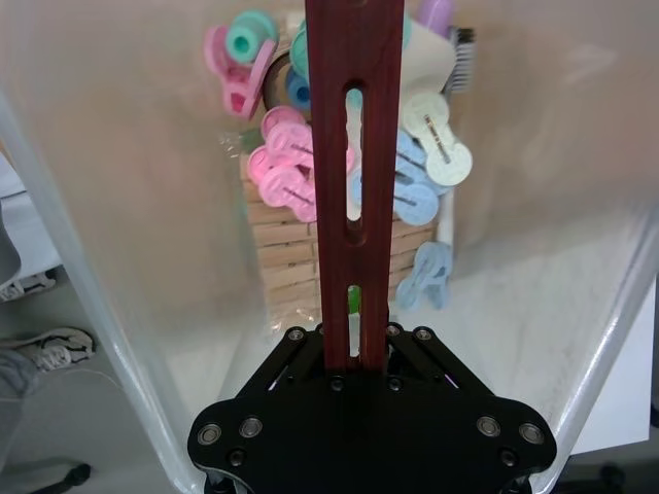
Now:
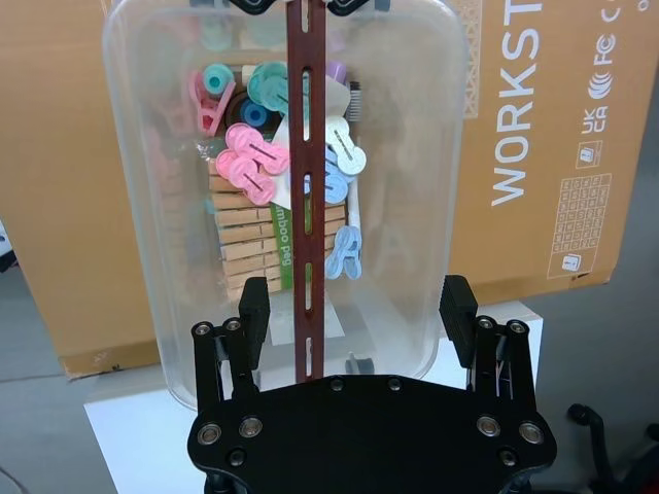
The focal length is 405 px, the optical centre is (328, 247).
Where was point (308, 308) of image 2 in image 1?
moved
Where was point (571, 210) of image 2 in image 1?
out of view
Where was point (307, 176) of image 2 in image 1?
moved
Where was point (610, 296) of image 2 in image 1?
out of view
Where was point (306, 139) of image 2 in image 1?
moved
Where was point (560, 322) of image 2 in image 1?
out of view
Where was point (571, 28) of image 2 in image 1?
out of view
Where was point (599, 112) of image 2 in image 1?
out of view
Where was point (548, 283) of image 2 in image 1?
out of view
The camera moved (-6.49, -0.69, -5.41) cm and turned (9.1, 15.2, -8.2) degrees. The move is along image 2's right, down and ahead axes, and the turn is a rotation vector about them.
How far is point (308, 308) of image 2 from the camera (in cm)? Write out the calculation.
Match in image 1: it moved, so can't triangulate
Depth: about 25.3 cm
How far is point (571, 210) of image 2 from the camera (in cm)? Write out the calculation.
Match in image 1: out of view, so can't triangulate
Depth: about 46.2 cm
